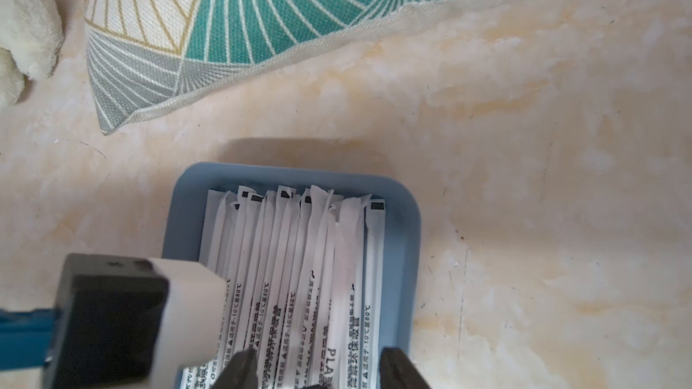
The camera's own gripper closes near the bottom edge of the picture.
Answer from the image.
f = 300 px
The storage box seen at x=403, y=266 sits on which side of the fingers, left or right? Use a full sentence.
Relative to the gripper, the storage box seen at x=403, y=266 is on the right.

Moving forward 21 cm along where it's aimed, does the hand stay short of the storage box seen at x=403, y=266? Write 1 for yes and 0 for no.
0

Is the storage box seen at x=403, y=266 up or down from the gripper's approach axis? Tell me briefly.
It's down in the gripper's frame.

